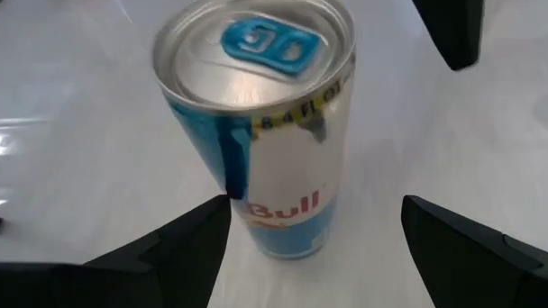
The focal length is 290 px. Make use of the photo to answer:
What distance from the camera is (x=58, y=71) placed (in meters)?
0.311

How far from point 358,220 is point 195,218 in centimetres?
12.9

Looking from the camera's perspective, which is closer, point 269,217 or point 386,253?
point 269,217

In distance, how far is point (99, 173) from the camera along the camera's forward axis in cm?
23.3

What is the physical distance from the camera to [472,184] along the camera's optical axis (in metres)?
0.189

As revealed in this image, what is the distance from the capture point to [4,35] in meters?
0.362

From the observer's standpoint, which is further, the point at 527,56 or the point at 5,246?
the point at 527,56

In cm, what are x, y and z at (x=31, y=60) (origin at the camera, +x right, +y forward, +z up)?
(-26.9, 32.7, 10.3)

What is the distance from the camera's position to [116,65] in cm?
30.5

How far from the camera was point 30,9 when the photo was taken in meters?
0.391

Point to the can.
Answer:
(260, 130)

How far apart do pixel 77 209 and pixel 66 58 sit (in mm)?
197

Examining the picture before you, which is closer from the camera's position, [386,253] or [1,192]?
[386,253]

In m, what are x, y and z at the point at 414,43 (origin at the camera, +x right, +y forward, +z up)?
(0.130, 0.267, 0.102)

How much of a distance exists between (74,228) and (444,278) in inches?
9.14

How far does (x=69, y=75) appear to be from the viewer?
1.001ft

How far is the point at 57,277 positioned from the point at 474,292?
8.3cm

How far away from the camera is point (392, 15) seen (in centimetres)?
29.3
